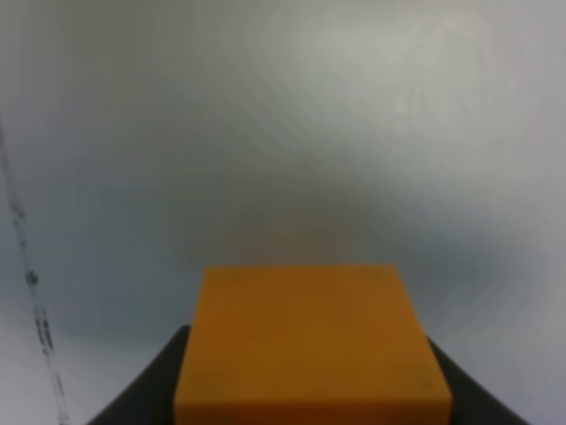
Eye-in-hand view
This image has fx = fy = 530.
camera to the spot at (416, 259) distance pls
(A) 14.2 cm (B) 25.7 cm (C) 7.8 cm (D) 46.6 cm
A
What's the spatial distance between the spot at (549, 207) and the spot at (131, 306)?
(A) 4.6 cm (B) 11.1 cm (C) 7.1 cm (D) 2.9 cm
B
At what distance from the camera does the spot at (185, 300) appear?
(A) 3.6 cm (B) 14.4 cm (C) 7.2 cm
B
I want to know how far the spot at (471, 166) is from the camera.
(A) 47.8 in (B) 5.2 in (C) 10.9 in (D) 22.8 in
B
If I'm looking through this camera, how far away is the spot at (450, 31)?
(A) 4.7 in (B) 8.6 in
A
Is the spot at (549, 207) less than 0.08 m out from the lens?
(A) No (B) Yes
A
